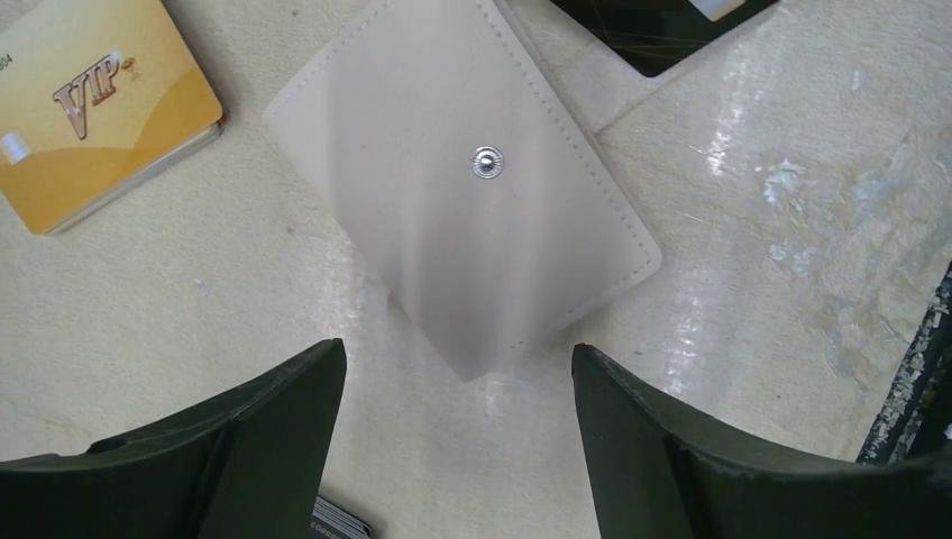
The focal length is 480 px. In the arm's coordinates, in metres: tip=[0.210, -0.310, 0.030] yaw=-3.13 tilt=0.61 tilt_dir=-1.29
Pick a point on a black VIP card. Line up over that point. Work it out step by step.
Black VIP card: at (656, 30)
Spot straight below the gripper: (464, 340)
Offset right in the image ~ 0.053 m
Offset up in the image ~ 0.092 m
Image right, in the arm's axes = (cos(yaw), sin(yaw)) = (cos(-3.13), sin(-3.13)) = (-1.000, -0.012)
Image up, in the arm's axes = (-sin(yaw), cos(yaw)) = (0.012, -1.000)
Move = offset right * image right + offset up * image up = 0.053 * (-1.000, -0.012) + 0.092 * (0.012, -1.000) = (-0.052, -0.093) m
Target = tip + move = (0.210, -0.310) + (-0.052, -0.093) = (0.158, -0.403) m
Distance to move = sqrt((-0.052)**2 + (-0.093)**2) = 0.107 m
Lined up before moving (within 0.02 m)? 0.107 >= 0.02, so no
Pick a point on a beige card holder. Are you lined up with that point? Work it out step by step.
Beige card holder: at (431, 137)
Spot straight below the gripper: (464, 340)
Offset right in the image ~ -0.008 m
Offset up in the image ~ 0.063 m
Image right, in the arm's axes = (cos(yaw), sin(yaw)) = (cos(-3.13), sin(-3.13)) = (-1.000, -0.012)
Image up, in the arm's axes = (-sin(yaw), cos(yaw)) = (0.012, -1.000)
Move = offset right * image right + offset up * image up = -0.008 * (-1.000, -0.012) + 0.063 * (0.012, -1.000) = (0.009, -0.063) m
Target = tip + move = (0.210, -0.310) + (0.009, -0.063) = (0.219, -0.373) m
Distance to move = sqrt(0.009**2 + (-0.063)**2) = 0.064 m
Lined up (within 0.02 m)? 0.064 >= 0.02, so no
